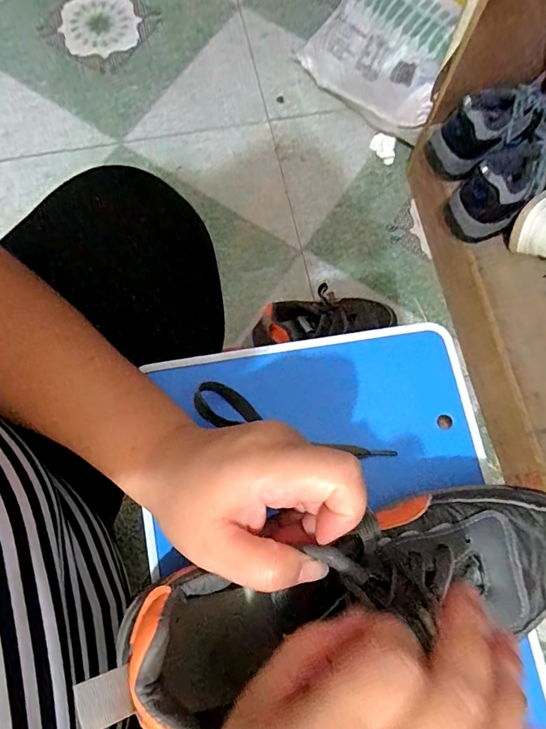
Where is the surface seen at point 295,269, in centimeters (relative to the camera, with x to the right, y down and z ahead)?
(3.4, -14.8, 89.8)

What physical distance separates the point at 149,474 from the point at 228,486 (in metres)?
0.05

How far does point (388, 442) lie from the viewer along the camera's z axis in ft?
1.02

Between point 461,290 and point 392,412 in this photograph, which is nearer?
point 392,412

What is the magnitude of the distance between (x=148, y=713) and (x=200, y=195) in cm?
89.7

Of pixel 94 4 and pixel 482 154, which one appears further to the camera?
pixel 94 4

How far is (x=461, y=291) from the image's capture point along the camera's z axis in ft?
2.84

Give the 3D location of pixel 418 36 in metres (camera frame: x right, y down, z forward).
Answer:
(0.226, -0.496, 0.894)

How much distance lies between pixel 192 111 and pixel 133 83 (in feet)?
0.50

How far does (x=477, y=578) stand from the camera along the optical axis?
23.1cm

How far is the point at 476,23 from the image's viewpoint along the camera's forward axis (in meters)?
0.80

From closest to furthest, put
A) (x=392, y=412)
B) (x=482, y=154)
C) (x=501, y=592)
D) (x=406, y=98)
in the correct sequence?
(x=501, y=592) < (x=392, y=412) < (x=482, y=154) < (x=406, y=98)

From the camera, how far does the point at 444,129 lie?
83.8 cm

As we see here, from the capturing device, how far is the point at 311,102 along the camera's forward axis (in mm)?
1069

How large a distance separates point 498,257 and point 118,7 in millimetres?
954

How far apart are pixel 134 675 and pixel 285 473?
102mm

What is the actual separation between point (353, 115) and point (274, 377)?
88.0 centimetres

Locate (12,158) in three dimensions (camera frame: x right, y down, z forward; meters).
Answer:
(-0.529, -0.375, 0.956)

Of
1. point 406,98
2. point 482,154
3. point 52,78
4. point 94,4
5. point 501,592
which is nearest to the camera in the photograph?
point 501,592

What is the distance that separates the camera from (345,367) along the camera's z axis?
32.7cm

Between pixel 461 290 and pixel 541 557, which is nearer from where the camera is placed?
pixel 541 557

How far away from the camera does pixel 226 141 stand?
101.1cm

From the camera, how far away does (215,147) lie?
3.291 ft
